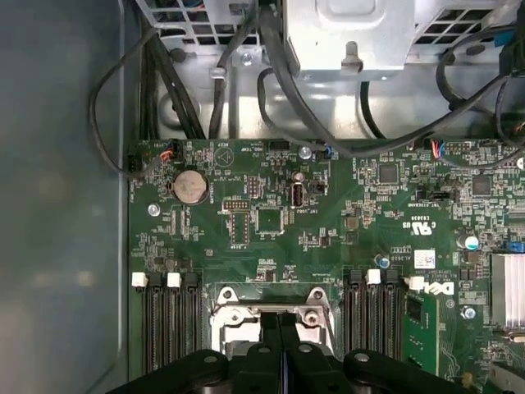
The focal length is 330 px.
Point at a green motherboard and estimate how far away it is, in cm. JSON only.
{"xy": [272, 221], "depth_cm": 20.2}
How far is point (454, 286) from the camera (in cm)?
20.0
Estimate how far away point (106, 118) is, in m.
0.181
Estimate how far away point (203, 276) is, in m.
0.202
